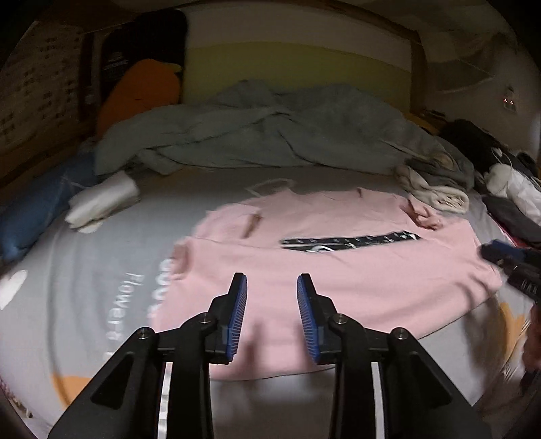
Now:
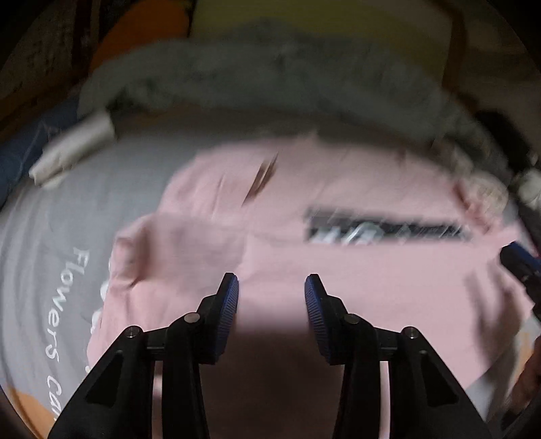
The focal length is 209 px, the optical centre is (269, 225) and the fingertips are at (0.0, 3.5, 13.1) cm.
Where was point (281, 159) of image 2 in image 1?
[266, 209]
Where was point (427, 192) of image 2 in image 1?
[381, 213]
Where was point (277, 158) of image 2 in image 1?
[262, 209]
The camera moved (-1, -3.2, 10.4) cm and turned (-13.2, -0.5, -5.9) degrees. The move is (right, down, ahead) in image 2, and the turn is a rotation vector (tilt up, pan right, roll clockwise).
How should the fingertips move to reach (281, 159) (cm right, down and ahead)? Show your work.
Same point in image 1: (266, 209)
Lens distortion: small
Corrected for the turn = (266, 209) rotated by (13.2, 0.5, 5.9) degrees = (272, 159)
Parallax in x = 272 − 281 = -9 px, too small to triangulate
Estimated depth ≈ 24.8 cm
Right of the camera ≈ 1.5 cm
Down from the camera ≈ -8.2 cm
Offset = (right, down, depth) − fingertips = (1.5, -8.2, 24.8) − (0.0, 3.5, 13.1) = (1.5, -11.7, 11.7) cm
Would closing now pinch that exact spot? no
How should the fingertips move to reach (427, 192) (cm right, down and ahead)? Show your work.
Same point in image 1: (381, 213)
Lens distortion: too large to triangulate
Estimated depth ≈ 23.7 cm
Right of the camera ≈ 23.2 cm
Down from the camera ≈ -4.8 cm
Offset = (right, down, depth) − fingertips = (23.2, -4.8, 23.7) − (0.0, 3.5, 13.1) = (23.2, -8.3, 10.6) cm
Would closing now pinch that exact spot? no
